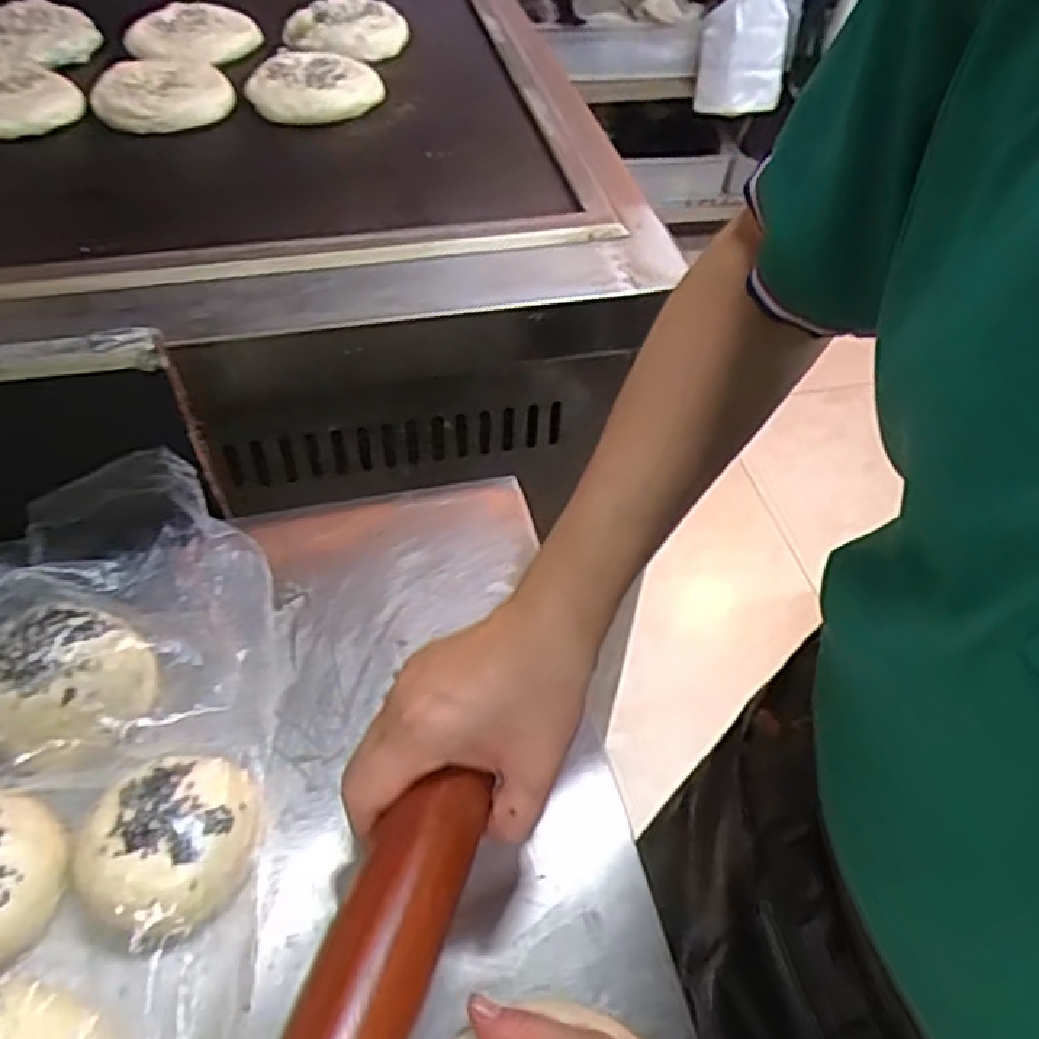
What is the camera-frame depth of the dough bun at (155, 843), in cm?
40.6
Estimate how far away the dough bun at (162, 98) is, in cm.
82.8
